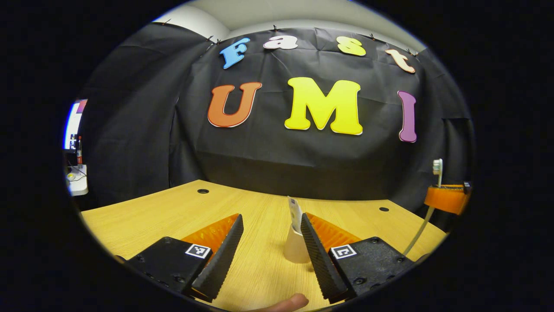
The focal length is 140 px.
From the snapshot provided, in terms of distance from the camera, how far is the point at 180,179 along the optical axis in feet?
2.133

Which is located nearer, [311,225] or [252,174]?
[311,225]

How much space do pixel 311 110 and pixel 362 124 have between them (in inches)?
9.05

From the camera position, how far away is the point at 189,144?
63.1cm

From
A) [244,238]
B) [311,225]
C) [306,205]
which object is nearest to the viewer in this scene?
[311,225]

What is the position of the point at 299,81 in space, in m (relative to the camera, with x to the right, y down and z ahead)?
(0.113, -0.408, 0.538)

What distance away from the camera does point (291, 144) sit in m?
0.553

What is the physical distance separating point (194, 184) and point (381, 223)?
29.81 inches

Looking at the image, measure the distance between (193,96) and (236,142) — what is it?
42.1cm

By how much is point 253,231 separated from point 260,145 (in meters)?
0.386

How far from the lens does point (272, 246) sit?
0.770ft

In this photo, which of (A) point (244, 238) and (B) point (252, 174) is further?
(B) point (252, 174)

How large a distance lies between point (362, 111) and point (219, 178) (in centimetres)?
74.3

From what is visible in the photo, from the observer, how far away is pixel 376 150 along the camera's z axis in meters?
0.480

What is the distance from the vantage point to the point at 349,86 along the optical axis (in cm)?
48.7

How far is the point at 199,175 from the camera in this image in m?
0.658

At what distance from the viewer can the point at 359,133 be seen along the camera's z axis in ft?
1.613

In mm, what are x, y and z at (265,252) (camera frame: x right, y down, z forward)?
(-17, 207, 213)

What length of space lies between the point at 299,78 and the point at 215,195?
2.225ft

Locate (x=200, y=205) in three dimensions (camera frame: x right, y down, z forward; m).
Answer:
(-0.235, 0.164, 0.372)

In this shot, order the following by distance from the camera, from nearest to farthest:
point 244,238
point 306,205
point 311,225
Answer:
1. point 311,225
2. point 244,238
3. point 306,205

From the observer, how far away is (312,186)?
55.1cm

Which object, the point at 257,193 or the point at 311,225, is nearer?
the point at 311,225
